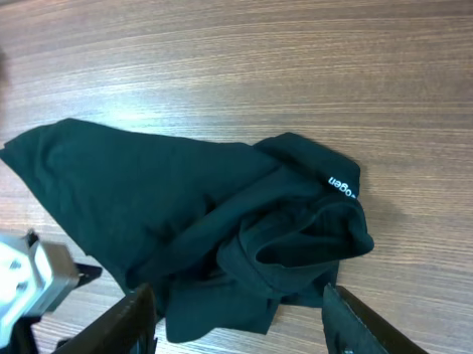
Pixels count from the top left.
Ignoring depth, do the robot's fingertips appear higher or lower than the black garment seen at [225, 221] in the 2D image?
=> lower
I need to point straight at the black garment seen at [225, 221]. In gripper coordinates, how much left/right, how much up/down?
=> left: 2.3 centimetres; down: 11.3 centimetres
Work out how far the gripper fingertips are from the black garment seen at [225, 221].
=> 25.3 centimetres
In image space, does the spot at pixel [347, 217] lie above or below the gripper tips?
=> above
